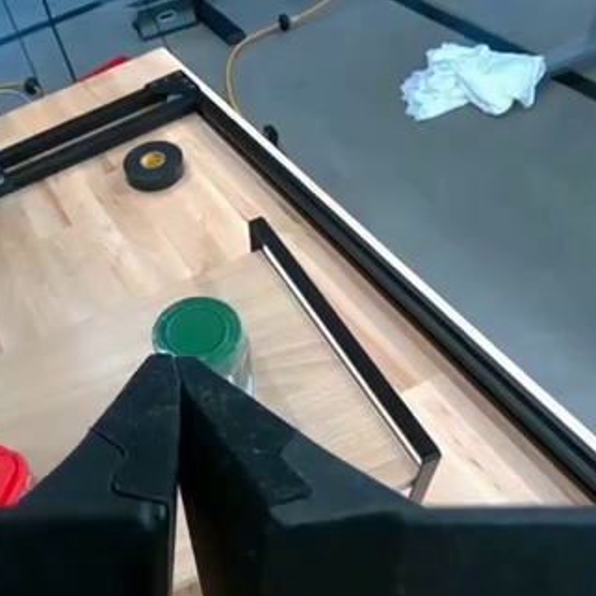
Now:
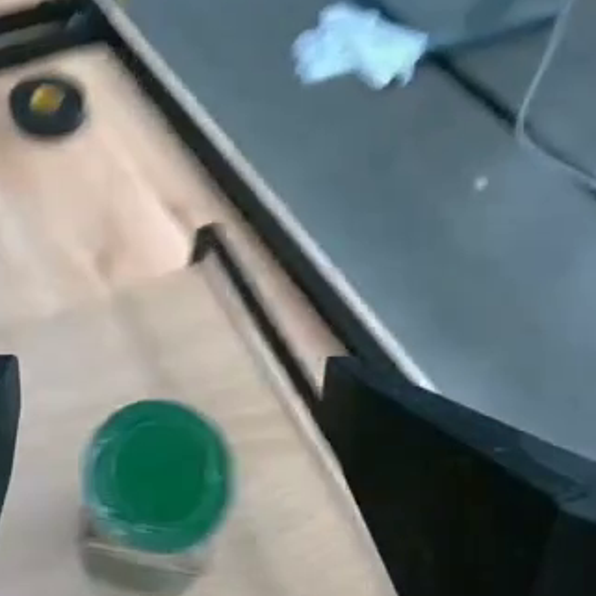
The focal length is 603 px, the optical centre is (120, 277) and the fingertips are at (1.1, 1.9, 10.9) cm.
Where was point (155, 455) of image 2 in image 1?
[196, 322]
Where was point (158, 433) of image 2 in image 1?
[198, 312]
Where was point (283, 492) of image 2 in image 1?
[322, 394]
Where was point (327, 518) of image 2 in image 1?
[356, 410]
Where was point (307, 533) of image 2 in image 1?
[340, 419]
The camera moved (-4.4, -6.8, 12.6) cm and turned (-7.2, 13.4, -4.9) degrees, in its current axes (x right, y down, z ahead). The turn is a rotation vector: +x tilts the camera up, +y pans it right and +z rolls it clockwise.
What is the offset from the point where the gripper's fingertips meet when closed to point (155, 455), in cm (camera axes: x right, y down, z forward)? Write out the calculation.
Same point in image 1: (196, 322)
Lens distortion: small
Without the rotation = (196, 322) rotated by (7.2, -13.4, 4.9) degrees = (53, 246)
Shift in y = 246 - 455 = -209 px
Pixels from centre = 246 - 277 = -31 px
Depth = (focal length * move down - pixels from centre * move ahead) / shift = (603 * (-6.8) - (-31) * 12.6) / (-209) = (-4100.4 - (-390.6)) / (-209) = -3709.8 / (-209) = 17.8 cm
Right of the camera = (x - centre x) * depth / focal length = (155 - 120) * 17.8 / 603 = 1.0 cm
Down from the camera = (y - centre y) * depth / focal length = (455 - 277) * 17.8 / 603 = 5.3 cm
Offset = (right, down, depth) - fingertips = (1.0, 5.3, 17.8) - (1.1, 1.9, 10.9) = (-0.1, 3.4, 6.9) cm
Between the fingers? no
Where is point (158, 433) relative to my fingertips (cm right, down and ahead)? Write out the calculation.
Same point in image 1: (198, 312)
Lens distortion: small
Without the rotation = (198, 312) rotated by (7.2, -13.4, 4.9) degrees = (56, 236)
Shift in y = 236 - 433 = -197 px
Pixels from centre = 236 - 277 = -41 px
Depth = (focal length * move down - pixels from centre * move ahead) / shift = (603 * (-6.8) - (-41) * 12.6) / (-197) = (-4100.4 - (-516.6)) / (-197) = -3583.8 / (-197) = 18.2 cm
Right of the camera = (x - centre x) * depth / focal length = (158 - 120) * 18.2 / 603 = 1.1 cm
Down from the camera = (y - centre y) * depth / focal length = (433 - 277) * 18.2 / 603 = 4.7 cm
Offset = (right, down, depth) - fingertips = (1.1, 4.7, 18.2) - (1.1, 1.9, 10.9) = (0.0, 2.8, 7.3) cm
Between the fingers? no
